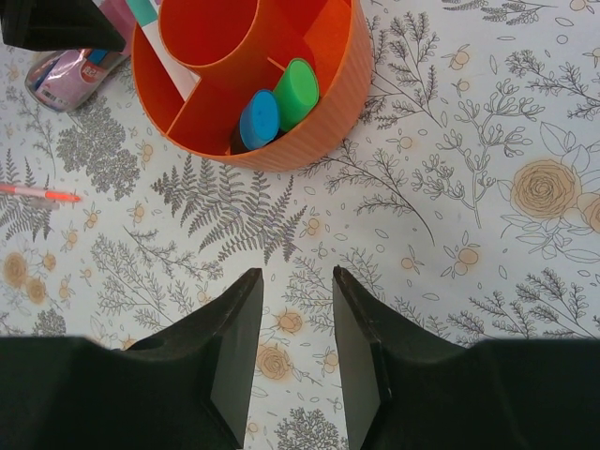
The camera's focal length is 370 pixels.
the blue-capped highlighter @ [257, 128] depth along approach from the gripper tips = 76 mm
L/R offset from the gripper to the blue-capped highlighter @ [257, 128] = 21 mm to the left
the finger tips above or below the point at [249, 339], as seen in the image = above
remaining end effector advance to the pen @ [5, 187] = 226 mm
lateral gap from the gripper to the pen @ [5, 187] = 343 mm to the left
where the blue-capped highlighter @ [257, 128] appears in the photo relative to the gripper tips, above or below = above
